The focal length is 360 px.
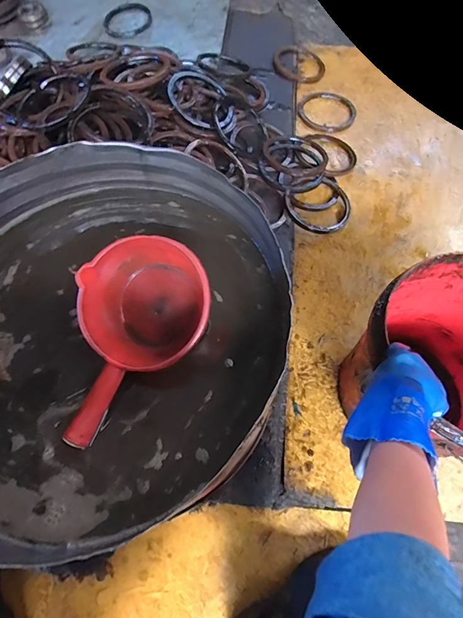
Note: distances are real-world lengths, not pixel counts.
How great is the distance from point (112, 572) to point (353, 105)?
5.054 feet

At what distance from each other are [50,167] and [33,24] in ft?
5.100

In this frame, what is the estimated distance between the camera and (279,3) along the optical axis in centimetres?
171.5

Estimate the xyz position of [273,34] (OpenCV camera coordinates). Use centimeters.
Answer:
(17.3, -111.7, 148.4)

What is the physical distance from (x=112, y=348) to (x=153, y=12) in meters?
1.706

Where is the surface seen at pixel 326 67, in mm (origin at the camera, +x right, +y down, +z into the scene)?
(371, -944, 1425)

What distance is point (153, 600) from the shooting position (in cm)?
66.5

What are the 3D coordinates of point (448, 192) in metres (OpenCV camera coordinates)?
(0.657, -0.354, 1.104)

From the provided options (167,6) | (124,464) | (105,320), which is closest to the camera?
(124,464)

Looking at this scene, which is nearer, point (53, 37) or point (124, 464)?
point (124, 464)

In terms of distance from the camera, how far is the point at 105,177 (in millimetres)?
655

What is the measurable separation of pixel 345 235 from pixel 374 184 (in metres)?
0.232

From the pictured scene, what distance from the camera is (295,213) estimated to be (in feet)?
3.367

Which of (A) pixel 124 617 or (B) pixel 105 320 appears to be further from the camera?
(A) pixel 124 617

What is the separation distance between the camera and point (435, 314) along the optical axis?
0.751 metres

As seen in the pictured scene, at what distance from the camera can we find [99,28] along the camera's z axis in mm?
1591

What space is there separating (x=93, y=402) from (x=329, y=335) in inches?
23.25

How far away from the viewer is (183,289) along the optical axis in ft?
1.826

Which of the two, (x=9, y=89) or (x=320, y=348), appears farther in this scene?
(x=9, y=89)

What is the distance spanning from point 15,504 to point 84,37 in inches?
73.66

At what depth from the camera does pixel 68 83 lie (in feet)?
3.220

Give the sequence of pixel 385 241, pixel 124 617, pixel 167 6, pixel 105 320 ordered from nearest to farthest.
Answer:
pixel 105 320 < pixel 124 617 < pixel 385 241 < pixel 167 6

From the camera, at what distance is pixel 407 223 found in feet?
3.406
